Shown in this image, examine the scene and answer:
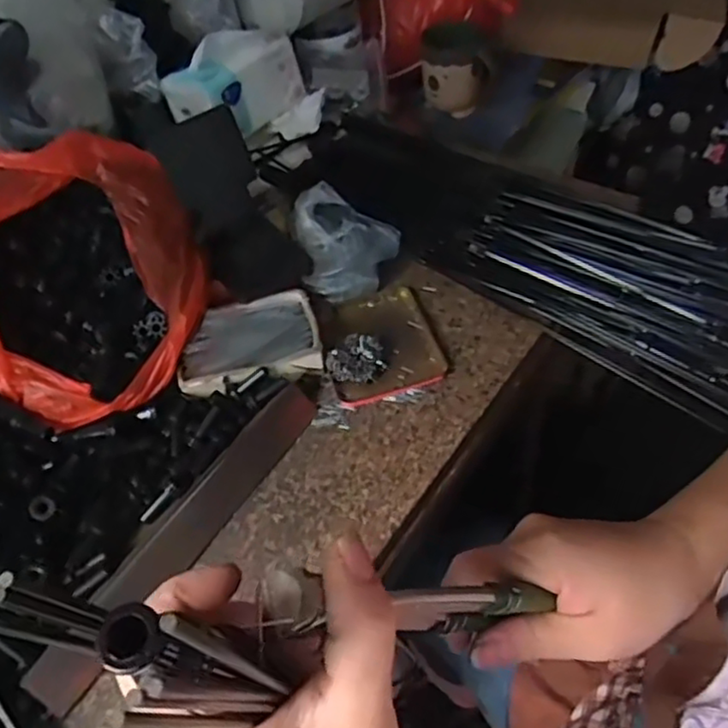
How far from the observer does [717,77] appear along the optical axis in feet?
3.99

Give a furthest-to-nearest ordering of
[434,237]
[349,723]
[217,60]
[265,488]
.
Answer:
[217,60], [434,237], [265,488], [349,723]

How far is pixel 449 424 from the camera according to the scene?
0.56m

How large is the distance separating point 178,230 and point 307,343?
0.15 metres

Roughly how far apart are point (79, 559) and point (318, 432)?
0.21 m

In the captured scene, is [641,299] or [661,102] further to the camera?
[661,102]

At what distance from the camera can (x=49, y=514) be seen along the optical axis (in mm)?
508

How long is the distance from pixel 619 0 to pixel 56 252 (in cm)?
95.3

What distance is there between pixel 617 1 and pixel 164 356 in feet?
3.12

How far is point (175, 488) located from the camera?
52.8 cm

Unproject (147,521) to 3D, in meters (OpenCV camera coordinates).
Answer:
(-0.170, 0.124, 0.530)

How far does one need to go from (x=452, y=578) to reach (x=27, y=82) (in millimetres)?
669

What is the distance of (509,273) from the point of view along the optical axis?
25.26 inches

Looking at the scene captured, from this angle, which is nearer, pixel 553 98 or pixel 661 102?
pixel 553 98

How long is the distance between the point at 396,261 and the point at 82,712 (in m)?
0.47

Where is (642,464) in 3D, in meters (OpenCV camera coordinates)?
(0.242, 0.088, 0.590)

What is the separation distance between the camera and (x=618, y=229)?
0.65m

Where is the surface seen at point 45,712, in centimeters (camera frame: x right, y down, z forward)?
(-21.0, 23.0, 44.6)

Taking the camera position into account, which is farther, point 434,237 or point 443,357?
point 434,237

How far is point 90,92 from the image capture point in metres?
0.74

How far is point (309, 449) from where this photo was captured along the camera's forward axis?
56.6 cm

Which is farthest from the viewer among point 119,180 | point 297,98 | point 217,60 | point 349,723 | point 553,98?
point 553,98

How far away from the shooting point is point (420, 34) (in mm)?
925
